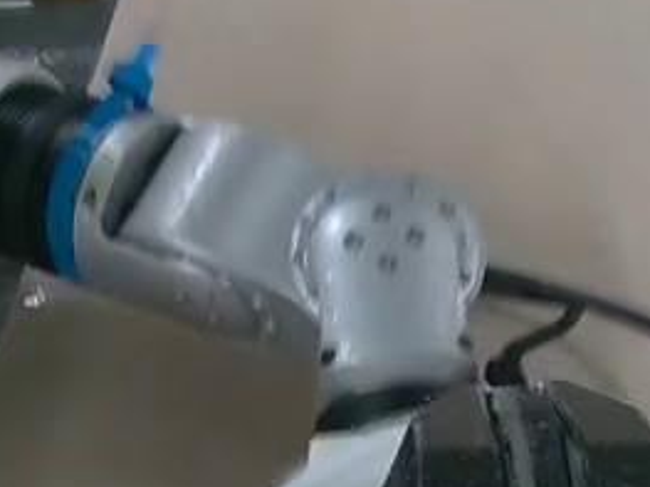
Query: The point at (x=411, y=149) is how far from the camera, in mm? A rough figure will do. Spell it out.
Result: four hundred one millimetres
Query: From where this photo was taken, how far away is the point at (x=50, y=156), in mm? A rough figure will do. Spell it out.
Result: two hundred ninety-one millimetres
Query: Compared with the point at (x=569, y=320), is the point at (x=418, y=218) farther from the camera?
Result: no
